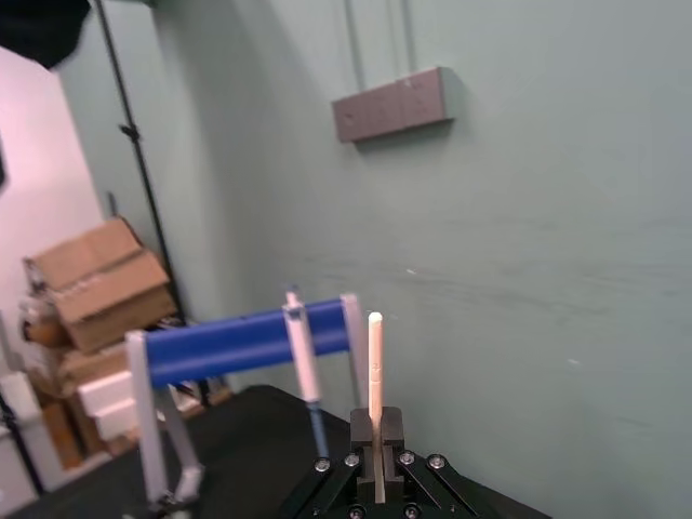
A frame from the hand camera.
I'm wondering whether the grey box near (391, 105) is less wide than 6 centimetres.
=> Nope.
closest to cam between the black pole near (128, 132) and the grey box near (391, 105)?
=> grey box
